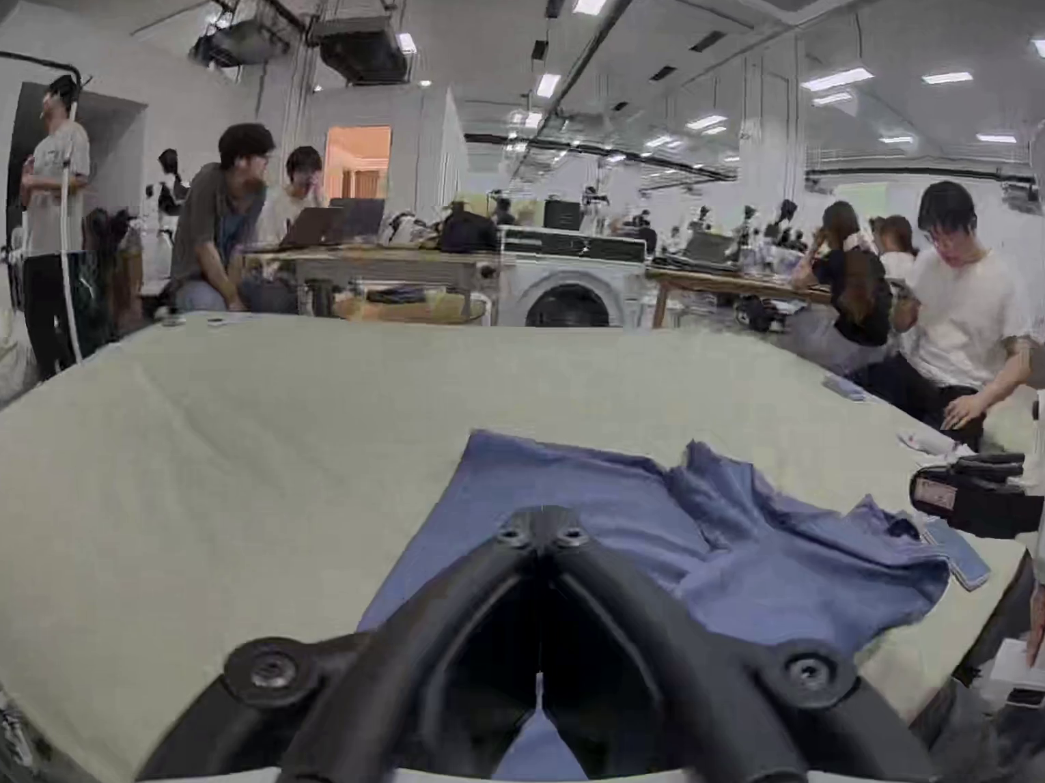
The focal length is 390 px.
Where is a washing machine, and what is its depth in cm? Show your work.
Location: (560, 277)
Endpoints: (500, 275), (644, 280)
Apparent size = sqrt((644 - 500)**2 + (280 - 275)**2) = 144 px
Real size ~ 58.3 cm
Depth = focal length * real size / apparent size = 390 * 58.3 / 144 = 157.9 cm
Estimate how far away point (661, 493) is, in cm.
41.7
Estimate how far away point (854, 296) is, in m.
1.256
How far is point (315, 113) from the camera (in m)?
4.911
